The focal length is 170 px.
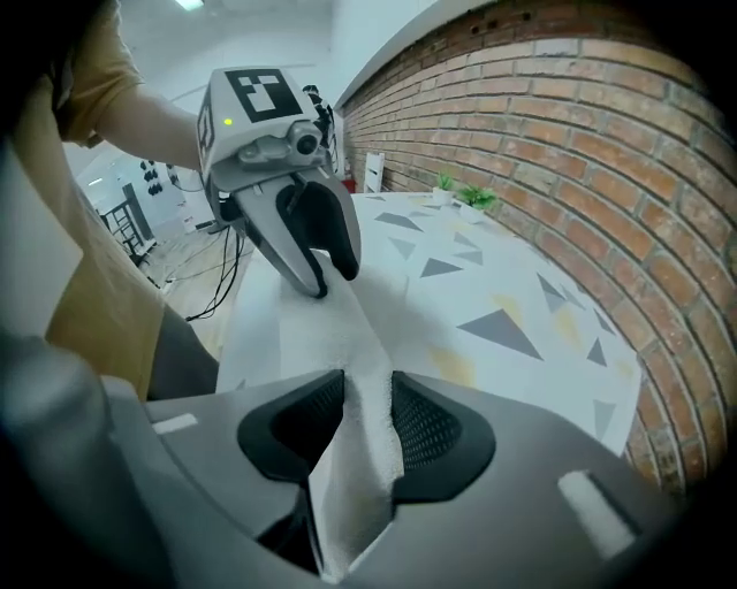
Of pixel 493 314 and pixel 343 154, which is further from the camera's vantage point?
pixel 343 154

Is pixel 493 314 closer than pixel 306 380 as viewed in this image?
No

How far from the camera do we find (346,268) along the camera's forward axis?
156mm

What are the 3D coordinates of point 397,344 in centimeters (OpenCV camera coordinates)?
(2.6, 5.5, 15.9)

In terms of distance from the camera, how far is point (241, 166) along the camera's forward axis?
0.090 meters

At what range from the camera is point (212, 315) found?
97.5 cm

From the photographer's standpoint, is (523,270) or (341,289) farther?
(523,270)

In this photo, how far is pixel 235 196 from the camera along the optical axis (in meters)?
0.093

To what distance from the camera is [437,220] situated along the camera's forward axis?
38.7 centimetres

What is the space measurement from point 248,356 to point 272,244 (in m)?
0.114

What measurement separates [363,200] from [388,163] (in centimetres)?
71.3

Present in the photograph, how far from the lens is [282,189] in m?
0.115

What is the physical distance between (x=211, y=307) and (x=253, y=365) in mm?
1398

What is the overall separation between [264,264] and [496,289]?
1.162ft

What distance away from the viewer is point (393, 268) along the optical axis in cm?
24.4

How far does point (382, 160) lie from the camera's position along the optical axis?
34.95 inches

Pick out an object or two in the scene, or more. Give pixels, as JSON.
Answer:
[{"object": "brick wall", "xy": [576, 151]}]

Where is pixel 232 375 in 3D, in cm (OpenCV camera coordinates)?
(-12.8, 8.2, 12.3)
